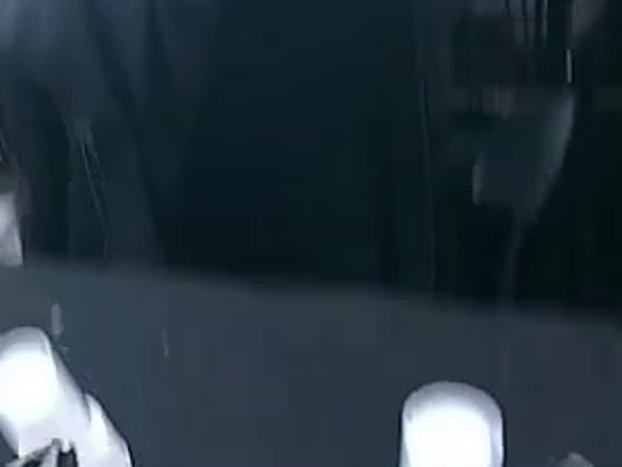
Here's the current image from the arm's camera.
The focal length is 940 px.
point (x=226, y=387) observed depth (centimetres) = 39.2
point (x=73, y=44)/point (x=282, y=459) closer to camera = point (x=282, y=459)
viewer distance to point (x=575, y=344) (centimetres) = 40.7
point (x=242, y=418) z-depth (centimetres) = 37.3
